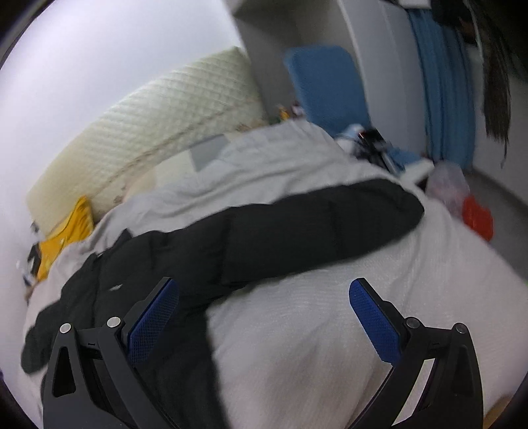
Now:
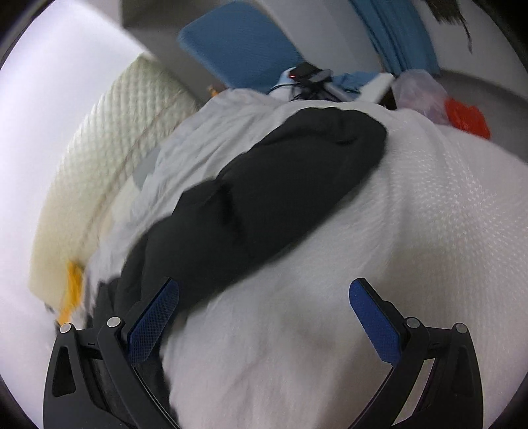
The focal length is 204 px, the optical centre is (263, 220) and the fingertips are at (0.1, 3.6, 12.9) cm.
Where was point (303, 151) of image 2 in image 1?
[379, 206]
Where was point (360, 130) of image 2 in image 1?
[411, 206]
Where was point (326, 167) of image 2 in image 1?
[388, 221]
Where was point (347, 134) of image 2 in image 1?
[404, 206]
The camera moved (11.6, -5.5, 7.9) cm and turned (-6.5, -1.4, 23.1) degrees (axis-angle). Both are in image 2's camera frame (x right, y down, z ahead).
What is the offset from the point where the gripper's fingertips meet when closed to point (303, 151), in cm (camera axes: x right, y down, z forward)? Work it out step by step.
Same point in image 1: (379, 206)
Lens distortion: too large to triangulate
Depth ≈ 19.0 cm
Right of the camera ≈ 4.0 cm
Down from the camera ≈ -6.8 cm
From the fingertips = (right, down, depth) - fingertips = (4.0, -6.8, 19.0) - (0.1, 3.6, 12.9) = (3.9, -10.4, 6.1) cm
Between the fingers? no
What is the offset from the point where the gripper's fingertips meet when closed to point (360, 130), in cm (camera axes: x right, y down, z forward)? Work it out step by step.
Same point in image 1: (411, 206)
Lens distortion: too large to triangulate
Depth ≈ 18.1 cm
Right of the camera ≈ 10.2 cm
Down from the camera ≈ -9.4 cm
From the fingertips = (right, down, depth) - fingertips = (10.2, -9.4, 18.1) - (0.1, 3.6, 12.9) = (10.1, -13.0, 5.2) cm
Between the fingers? no
